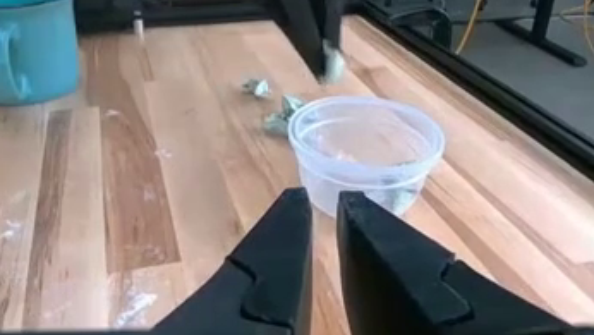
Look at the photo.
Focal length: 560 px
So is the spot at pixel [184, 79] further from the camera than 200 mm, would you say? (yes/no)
Yes
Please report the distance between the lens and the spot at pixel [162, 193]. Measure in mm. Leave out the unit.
399
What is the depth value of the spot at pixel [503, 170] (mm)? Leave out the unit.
448
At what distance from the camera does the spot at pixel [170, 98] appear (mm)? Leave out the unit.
528
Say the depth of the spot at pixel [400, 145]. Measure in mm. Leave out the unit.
410
